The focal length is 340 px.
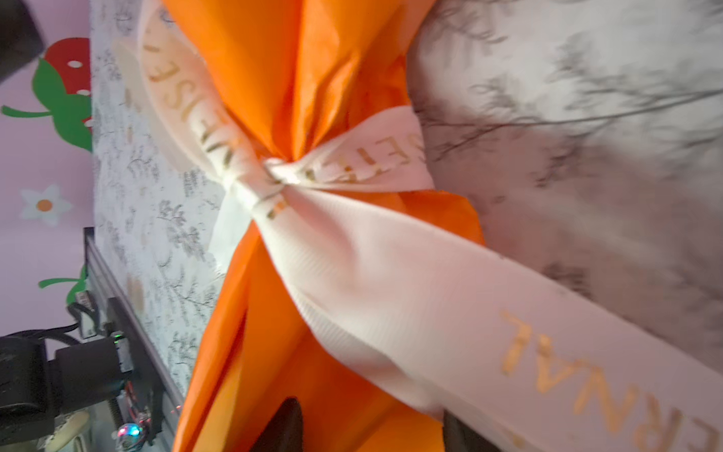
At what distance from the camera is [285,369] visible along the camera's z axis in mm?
88

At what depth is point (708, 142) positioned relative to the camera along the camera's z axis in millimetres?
66

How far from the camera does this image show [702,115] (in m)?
0.066

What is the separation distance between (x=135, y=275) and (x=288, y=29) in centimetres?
40.4

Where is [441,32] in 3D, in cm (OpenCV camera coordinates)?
(2.5, -5.7, 10.7)

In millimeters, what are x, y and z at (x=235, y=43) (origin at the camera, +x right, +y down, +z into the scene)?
(-29, -39, 80)

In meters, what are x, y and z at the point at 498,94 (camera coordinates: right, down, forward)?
(0.039, -0.035, 0.095)

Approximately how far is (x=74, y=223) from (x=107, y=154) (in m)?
0.222

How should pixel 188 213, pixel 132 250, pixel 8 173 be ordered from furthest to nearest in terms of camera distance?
pixel 8 173, pixel 132 250, pixel 188 213

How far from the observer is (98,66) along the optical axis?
0.468m

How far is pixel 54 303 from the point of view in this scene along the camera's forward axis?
1.996ft

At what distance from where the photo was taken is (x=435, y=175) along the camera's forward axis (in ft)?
0.366

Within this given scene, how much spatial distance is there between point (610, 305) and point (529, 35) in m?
0.067

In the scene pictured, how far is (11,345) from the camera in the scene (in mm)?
341

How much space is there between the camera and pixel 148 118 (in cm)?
32.7

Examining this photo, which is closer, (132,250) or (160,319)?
(160,319)

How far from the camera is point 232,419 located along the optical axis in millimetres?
76

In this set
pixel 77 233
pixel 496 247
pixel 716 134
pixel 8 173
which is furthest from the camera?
pixel 77 233

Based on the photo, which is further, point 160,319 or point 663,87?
point 160,319

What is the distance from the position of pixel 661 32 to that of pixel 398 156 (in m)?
0.061

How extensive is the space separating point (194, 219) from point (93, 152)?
1.292 ft

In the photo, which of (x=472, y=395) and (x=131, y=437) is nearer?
(x=472, y=395)

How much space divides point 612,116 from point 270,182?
0.081 m
